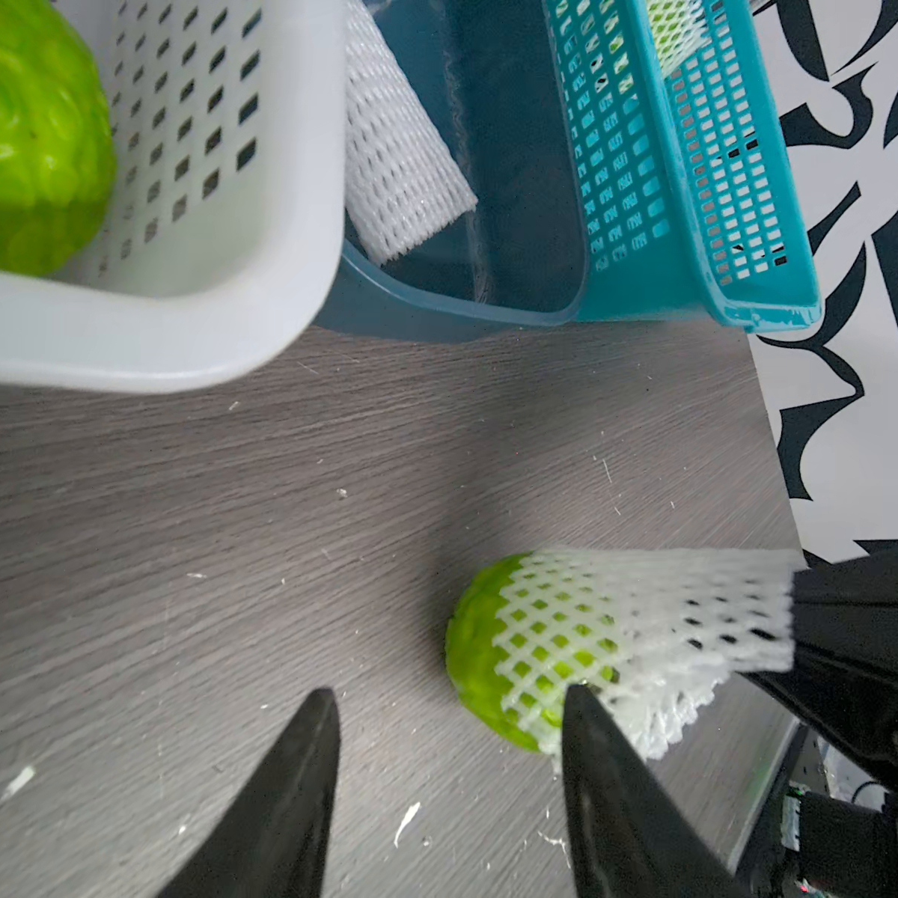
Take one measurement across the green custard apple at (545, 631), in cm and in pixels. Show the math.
Real span: about 6.4 cm
Edges: (474, 713), (587, 583)
Span in the image = sqrt((587 - 474)^2 + (713 - 583)^2) = 172 px
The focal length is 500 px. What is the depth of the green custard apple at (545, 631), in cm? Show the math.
Distance from the camera = focal length * real span / span in the image = 500 * 6.4 / 172 = 18.6 cm
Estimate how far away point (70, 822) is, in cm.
13.6
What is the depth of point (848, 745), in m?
0.151
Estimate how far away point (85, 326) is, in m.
0.069
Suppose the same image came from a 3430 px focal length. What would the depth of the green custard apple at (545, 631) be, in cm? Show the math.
Distance from the camera = focal length * real span / span in the image = 3430 * 6.4 / 172 = 127.6 cm
